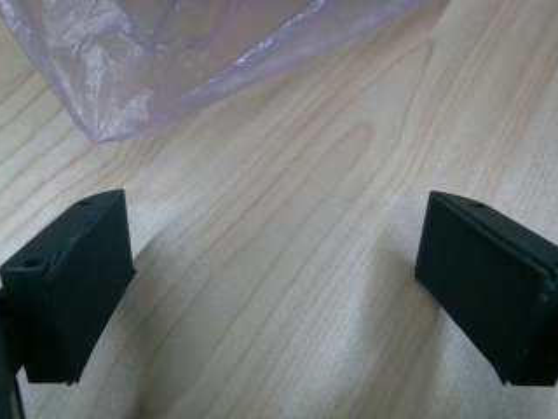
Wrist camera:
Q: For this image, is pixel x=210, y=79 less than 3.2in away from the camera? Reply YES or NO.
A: NO
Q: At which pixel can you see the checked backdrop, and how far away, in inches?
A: No checked backdrop in view, so I can't say.
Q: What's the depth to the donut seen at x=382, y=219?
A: I can't find the donut in this picture.
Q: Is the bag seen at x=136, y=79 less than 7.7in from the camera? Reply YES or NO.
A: YES
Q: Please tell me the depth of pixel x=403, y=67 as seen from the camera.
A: The range from the camera to pixel x=403, y=67 is 5.5in.
